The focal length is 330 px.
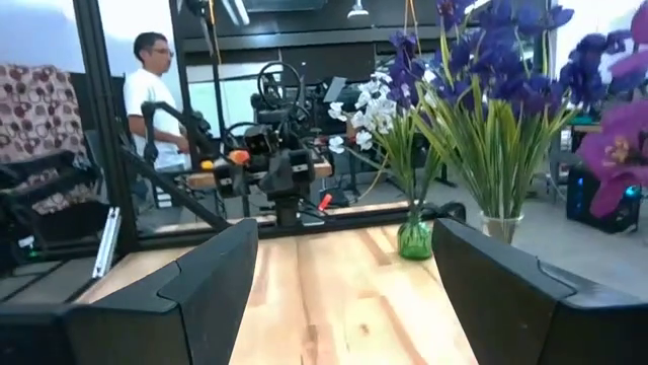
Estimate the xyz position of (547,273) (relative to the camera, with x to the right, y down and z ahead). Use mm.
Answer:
(48, 20, 69)

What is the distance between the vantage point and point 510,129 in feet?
1.034

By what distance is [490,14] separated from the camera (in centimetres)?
27.3

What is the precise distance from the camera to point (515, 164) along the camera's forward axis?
0.335 metres

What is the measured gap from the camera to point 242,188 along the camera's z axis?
56.9 centimetres

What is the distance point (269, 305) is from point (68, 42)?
3886 mm

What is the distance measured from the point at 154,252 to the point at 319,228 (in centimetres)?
37.2

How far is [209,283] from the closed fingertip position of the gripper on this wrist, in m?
0.053

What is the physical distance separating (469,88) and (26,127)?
3754 millimetres

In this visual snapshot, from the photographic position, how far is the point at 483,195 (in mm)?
366

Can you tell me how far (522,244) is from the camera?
2.555 metres

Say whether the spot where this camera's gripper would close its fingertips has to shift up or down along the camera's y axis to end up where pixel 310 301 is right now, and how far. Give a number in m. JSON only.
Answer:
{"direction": "down", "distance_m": 0.164}

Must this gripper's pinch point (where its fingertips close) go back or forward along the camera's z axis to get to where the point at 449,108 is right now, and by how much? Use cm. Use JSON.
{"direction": "forward", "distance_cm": 22.6}

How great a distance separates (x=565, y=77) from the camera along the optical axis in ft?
0.862

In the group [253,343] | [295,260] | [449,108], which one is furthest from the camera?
[295,260]

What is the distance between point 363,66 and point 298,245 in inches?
173.37

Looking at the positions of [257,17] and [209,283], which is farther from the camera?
[257,17]

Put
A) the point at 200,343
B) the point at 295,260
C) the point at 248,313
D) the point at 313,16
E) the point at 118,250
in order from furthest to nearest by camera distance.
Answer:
1. the point at 313,16
2. the point at 118,250
3. the point at 295,260
4. the point at 248,313
5. the point at 200,343

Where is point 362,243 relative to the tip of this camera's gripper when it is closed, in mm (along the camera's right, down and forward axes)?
(75, 118, 582)

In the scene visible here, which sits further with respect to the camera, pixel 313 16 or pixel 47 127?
pixel 313 16

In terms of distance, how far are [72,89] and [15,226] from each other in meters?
3.427

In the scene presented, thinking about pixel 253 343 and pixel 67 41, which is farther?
pixel 67 41

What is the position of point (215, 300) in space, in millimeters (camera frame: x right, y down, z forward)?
(-24, 27, 72)

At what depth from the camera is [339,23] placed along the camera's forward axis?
4.534 metres

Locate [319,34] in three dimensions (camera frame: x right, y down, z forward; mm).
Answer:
(-36, -2005, 4595)

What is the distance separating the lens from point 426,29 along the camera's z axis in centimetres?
462.6

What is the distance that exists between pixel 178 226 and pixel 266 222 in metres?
0.261
